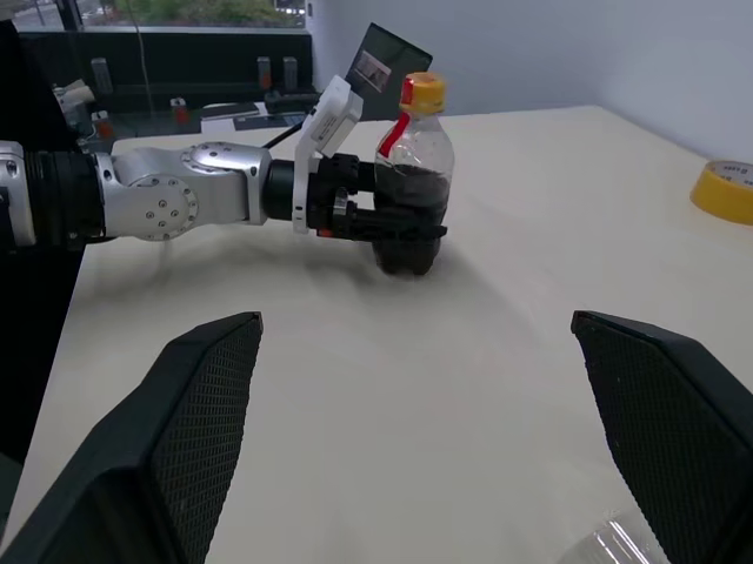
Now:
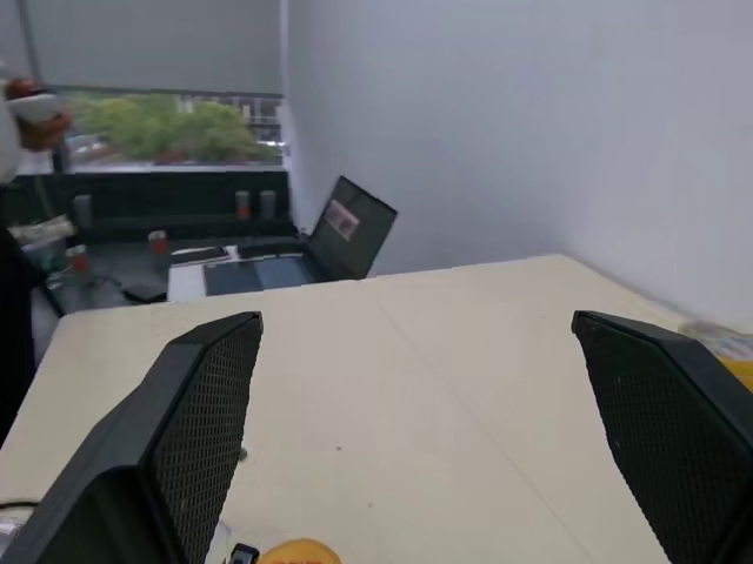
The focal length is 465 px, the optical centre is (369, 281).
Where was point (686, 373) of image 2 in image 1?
on the gripper
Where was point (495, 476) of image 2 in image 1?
[520, 266]
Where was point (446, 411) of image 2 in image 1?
[477, 221]
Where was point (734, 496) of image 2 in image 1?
on the gripper
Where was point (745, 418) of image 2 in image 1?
on the gripper
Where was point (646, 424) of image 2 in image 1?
on the gripper
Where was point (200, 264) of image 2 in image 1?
[230, 118]
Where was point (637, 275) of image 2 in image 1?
[673, 122]
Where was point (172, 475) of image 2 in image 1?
on the gripper
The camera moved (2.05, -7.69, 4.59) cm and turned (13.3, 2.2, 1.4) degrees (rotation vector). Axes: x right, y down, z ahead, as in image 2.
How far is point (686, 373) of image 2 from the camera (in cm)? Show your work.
Match in image 1: it moves with the camera, so can't triangulate
Depth by eye: about 6.9 cm
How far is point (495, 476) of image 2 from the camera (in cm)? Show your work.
Match in image 1: (520, 266)
Lens distortion: small
Corrected for the turn = (520, 266) rotated by (-13.3, -2.2, -1.4) degrees = (504, 371)
Shift in y = 371 - 476 = -105 px
Pixels from centre = 371 - 281 = 90 px
Depth = (focal length * move down - pixels from centre * move ahead) / shift = (465 * (-7.69) - 90 * 4.59) / (-105) = (-3575.85 - 413.1) / (-105) = -3988.95 / (-105) = 38.0 cm
